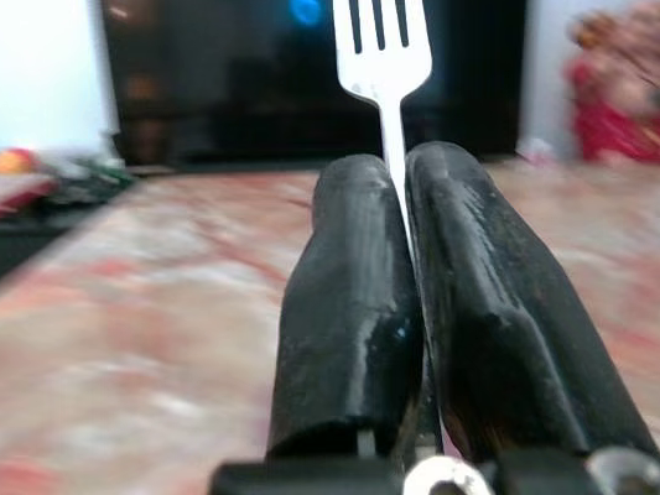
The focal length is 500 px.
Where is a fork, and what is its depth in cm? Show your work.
Location: (379, 77)
Edge pixels: (339, 81), (428, 74)
Apparent size = √((428 − 339)² + (81 − 74)²) = 89 px
Real size ≈ 2.1 cm
Distance from the camera = focal length × real size / apparent size = 500 × 2.1 / 89 = 11.8 cm
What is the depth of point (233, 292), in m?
0.489
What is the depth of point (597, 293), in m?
0.490
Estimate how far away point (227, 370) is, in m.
0.371
